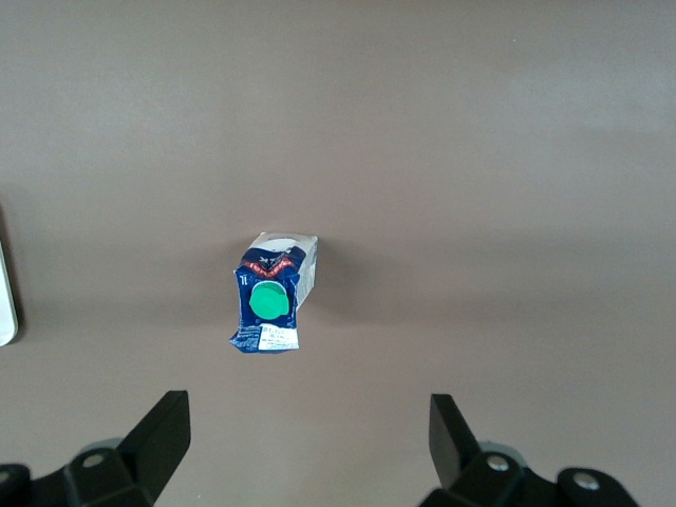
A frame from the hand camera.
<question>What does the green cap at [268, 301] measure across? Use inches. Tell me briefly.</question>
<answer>For the green cap at [268, 301], the width is 1.3 inches.</answer>
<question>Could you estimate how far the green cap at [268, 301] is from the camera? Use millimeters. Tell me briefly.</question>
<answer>The green cap at [268, 301] appears at a camera distance of 357 millimeters.</answer>
